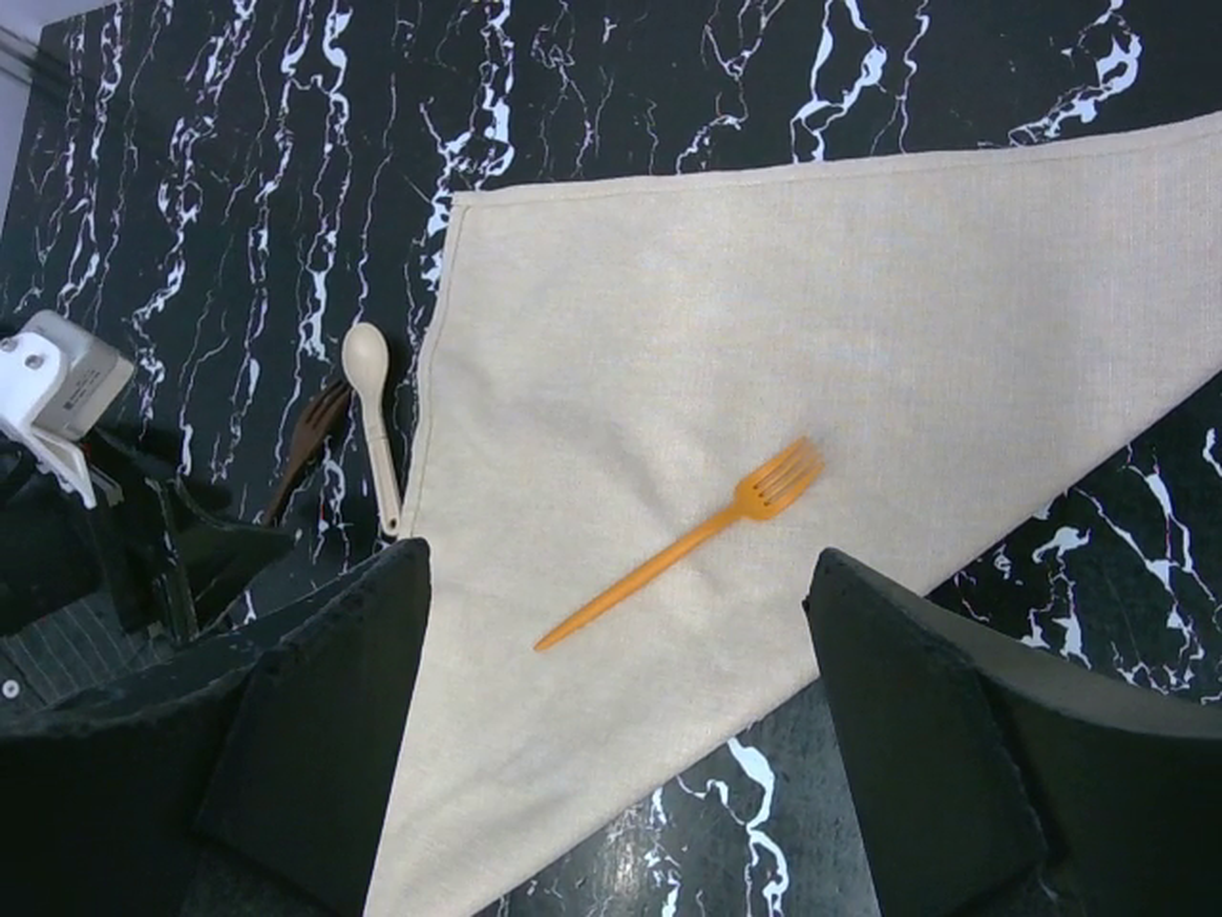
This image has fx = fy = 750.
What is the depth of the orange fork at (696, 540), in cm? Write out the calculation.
Actual size ≈ 17.5 cm
Endpoints: (539, 650), (819, 455)
Apparent size = sqrt((819 - 539)^2 + (650 - 455)^2) = 341 px
Depth = focal length * actual size / apparent size = 750 * 17.5 / 341 = 38.5 cm
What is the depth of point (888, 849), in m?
0.105
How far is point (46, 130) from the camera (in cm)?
66.4
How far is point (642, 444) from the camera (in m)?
0.389
